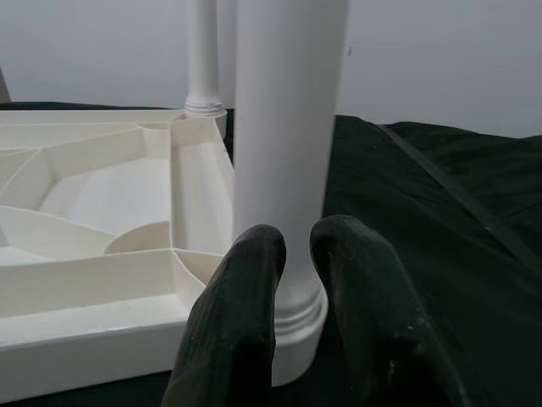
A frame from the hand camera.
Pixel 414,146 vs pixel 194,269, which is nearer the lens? pixel 194,269
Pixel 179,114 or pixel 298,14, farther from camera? pixel 179,114
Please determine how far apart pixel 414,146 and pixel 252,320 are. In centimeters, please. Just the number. 45.8
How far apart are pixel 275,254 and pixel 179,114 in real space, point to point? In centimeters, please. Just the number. 35.0
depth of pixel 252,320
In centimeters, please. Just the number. 6.0
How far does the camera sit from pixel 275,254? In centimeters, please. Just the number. 7.9
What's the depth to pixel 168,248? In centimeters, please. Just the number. 15.9
